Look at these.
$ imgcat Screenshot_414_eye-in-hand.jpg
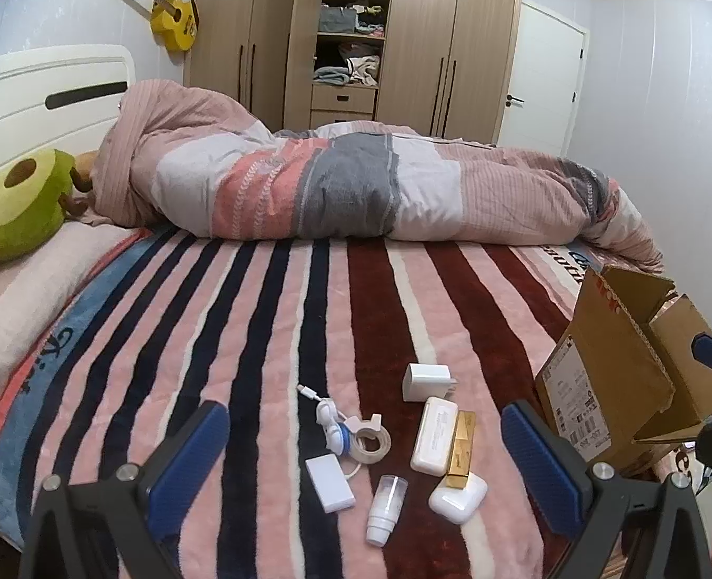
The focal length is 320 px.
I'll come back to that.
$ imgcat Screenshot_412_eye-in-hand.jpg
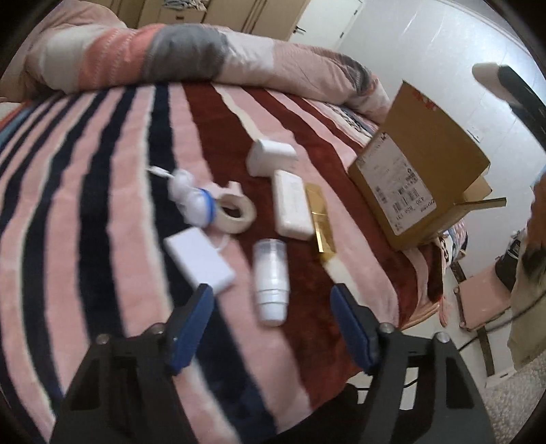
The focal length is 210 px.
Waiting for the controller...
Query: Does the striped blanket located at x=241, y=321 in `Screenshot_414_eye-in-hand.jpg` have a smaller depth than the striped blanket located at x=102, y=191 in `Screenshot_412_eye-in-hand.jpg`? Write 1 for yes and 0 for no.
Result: 0
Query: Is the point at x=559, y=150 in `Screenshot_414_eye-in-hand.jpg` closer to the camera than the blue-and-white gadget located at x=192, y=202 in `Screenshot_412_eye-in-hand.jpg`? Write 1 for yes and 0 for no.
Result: 0
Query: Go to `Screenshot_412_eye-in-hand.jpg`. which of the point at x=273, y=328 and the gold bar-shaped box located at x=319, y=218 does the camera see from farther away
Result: the gold bar-shaped box located at x=319, y=218
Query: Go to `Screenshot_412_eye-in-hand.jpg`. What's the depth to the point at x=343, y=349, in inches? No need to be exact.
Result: 6 inches
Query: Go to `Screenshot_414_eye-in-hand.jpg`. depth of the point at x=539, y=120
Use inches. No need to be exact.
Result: 90 inches
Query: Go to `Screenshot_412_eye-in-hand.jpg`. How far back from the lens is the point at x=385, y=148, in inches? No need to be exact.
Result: 9 inches
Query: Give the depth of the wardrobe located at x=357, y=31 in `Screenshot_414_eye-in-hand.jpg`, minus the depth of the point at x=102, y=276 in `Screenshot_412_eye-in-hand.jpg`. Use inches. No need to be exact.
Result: 58 inches
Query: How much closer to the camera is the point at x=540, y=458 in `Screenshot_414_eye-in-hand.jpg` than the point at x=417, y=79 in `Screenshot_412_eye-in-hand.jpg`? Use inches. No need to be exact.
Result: 49 inches
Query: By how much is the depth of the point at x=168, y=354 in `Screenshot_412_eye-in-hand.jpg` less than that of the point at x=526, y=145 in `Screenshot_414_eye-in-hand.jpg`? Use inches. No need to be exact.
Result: 93 inches
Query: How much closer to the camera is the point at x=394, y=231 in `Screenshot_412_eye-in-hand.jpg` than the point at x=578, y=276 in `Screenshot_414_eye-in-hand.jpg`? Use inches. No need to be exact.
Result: 14 inches
